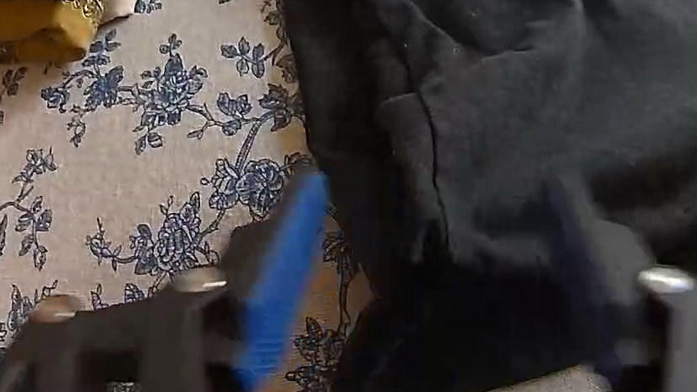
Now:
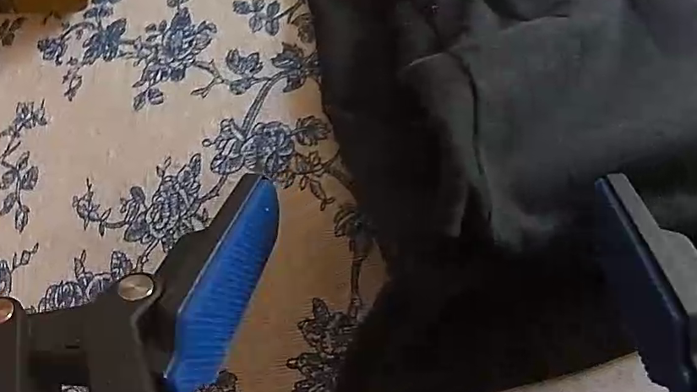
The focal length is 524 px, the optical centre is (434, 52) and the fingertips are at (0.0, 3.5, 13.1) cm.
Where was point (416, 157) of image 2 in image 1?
[391, 190]
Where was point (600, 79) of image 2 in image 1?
[563, 106]
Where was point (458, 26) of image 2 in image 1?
[428, 63]
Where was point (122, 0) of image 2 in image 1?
[117, 48]
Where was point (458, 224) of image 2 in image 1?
[419, 253]
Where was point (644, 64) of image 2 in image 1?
[607, 87]
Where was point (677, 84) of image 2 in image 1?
[639, 104]
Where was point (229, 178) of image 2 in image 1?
[226, 213]
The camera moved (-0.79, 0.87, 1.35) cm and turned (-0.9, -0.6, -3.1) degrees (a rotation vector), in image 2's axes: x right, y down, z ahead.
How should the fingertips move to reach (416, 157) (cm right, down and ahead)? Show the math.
Match in image 1: (391, 190)
Lens distortion: small
With the camera's turn undone = (391, 190) rotated by (0.9, 0.6, 3.1) degrees = (390, 179)
Shift in x = 390 - 416 = -26 px
Pixels from centre = 390 - 434 = -44 px
Depth = (focal length * move right - pixels from centre * move ahead) / shift = (524 * (-0.79) - (-44) * 1.35) / (-26) = (-413.96 - (-59.4)) / (-26) = -354.56 / (-26) = 13.6 cm
Right of the camera = (x - centre x) * depth / focal length = (416 - 434) * 13.6 / 524 = -0.5 cm
Down from the camera = (y - centre y) * depth / focal length = (157 - 52) * 13.6 / 524 = 2.7 cm
From the fingertips = (right, down, depth) - fingertips = (-0.5, 2.7, 13.6) - (0.0, 3.5, 13.1) = (-0.5, -0.8, 0.5) cm
Between the fingers? maybe
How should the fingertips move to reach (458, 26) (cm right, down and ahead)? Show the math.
Match in image 1: (428, 63)
Lens distortion: small
With the camera's turn undone = (428, 63) rotated by (0.9, 0.6, 3.1) degrees = (433, 55)
Shift in y = 55 - 26 = 29 px
Pixels from centre = 55 - 52 = 3 px
Depth = (focal length * move down - pixels from centre * move ahead) / shift = (524 * 0.87 - 3 * 1.35) / 29 = (455.88 - 4.05) / 29 = 451.83 / 29 = 15.6 cm
Right of the camera = (x - centre x) * depth / focal length = (458 - 434) * 15.6 / 524 = 0.7 cm
Down from the camera = (y - centre y) * depth / focal length = (26 - 52) * 15.6 / 524 = -0.8 cm
From the fingertips = (right, down, depth) - fingertips = (0.7, -0.8, 15.6) - (0.0, 3.5, 13.1) = (0.7, -4.3, 2.5) cm
Between the fingers? no
